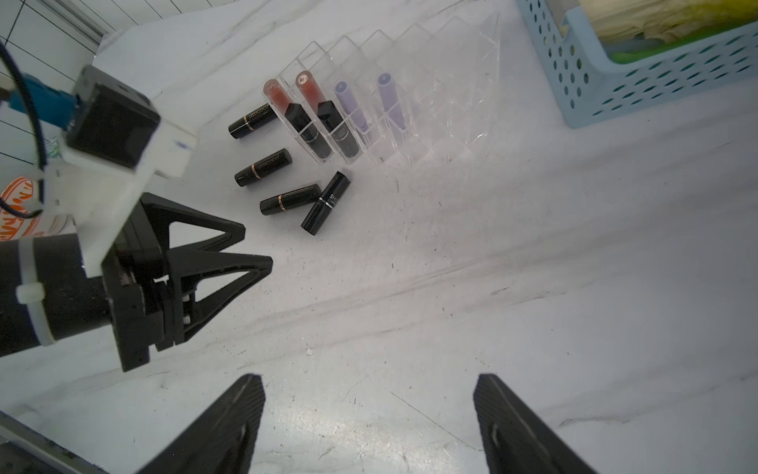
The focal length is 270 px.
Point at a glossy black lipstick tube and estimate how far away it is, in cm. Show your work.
Pixel: (338, 185)
Edges: (306, 231), (344, 176)
Apparent span = √((344 - 306)² + (231 - 176)²) = 67 px
Physical span ≈ 7.6 cm
Depth = focal length × physical span / apparent span = 270 × 7.6 / 67 = 30.6 cm
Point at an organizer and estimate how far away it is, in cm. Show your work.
Pixel: (443, 68)
Edges: (270, 103), (497, 84)
Apparent span = √((497 - 270)² + (103 - 84)²) = 228 px
Physical span ≈ 25.7 cm
Depth = focal length × physical span / apparent span = 270 × 25.7 / 228 = 30.4 cm
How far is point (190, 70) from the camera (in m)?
0.480
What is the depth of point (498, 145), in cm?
28.8
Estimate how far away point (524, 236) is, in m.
0.261
